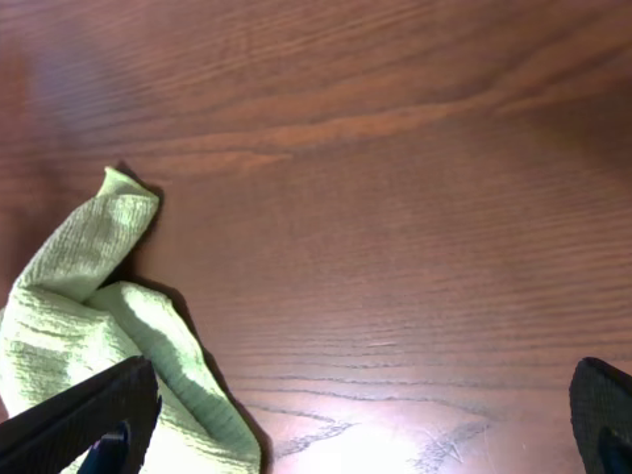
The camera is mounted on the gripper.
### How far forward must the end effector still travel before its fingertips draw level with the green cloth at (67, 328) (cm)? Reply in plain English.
Roughly 16.5cm.

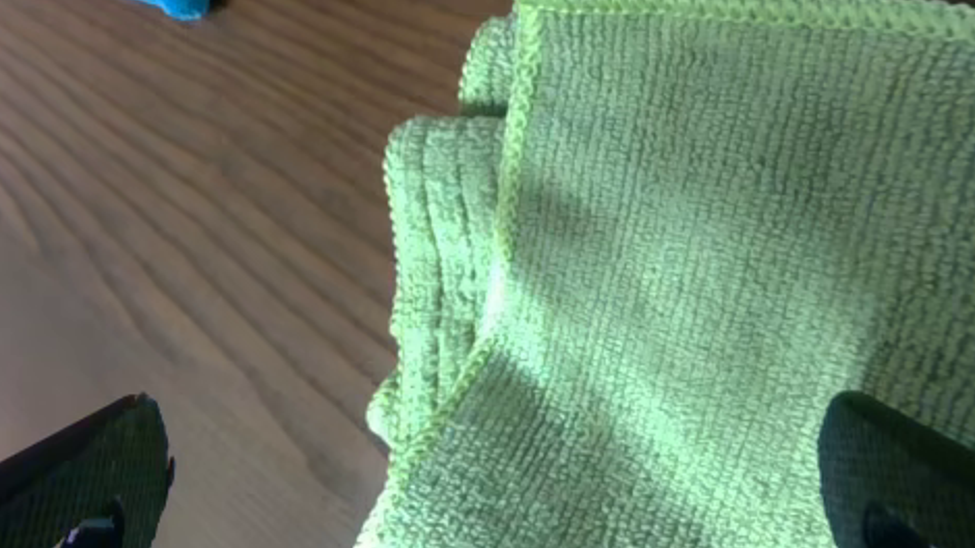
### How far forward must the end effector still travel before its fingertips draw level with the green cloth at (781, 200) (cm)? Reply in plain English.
Roughly 3.0cm.

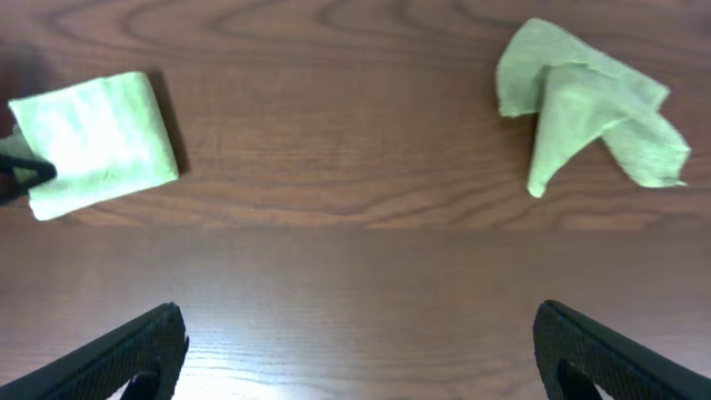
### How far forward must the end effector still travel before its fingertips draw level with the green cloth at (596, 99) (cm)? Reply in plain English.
Roughly 32.3cm.

